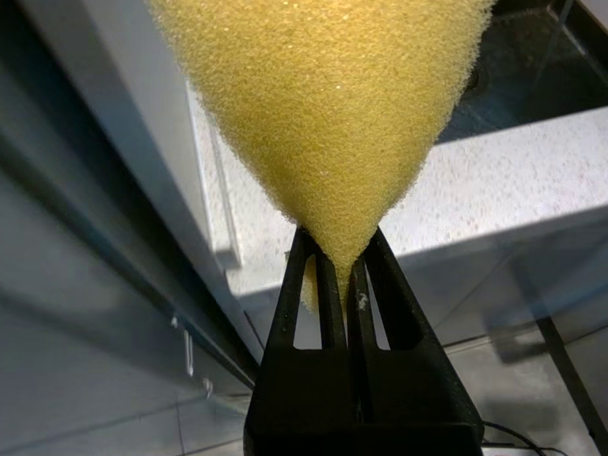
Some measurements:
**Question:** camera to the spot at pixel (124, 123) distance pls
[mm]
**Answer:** around 180 mm

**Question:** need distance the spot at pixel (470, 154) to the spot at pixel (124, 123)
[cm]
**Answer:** around 32.3 cm

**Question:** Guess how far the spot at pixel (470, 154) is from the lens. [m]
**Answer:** around 0.405 m

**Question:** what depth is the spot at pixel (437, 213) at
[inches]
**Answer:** around 14.9 in

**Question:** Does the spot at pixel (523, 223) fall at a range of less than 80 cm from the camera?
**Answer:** yep

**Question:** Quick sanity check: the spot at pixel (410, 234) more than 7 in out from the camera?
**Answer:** yep

